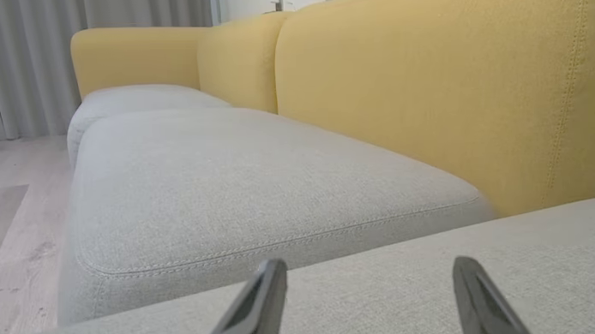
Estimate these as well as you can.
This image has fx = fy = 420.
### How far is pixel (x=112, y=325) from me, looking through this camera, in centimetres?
25.4 cm.

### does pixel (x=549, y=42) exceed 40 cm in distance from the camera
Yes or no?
Yes.

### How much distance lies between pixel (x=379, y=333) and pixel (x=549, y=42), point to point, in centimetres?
52.5 cm.

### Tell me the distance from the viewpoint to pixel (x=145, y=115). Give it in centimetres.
123.9 cm.

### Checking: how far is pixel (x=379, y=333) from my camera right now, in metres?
0.204 m.

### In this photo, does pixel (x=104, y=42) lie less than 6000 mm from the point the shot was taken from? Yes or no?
Yes.

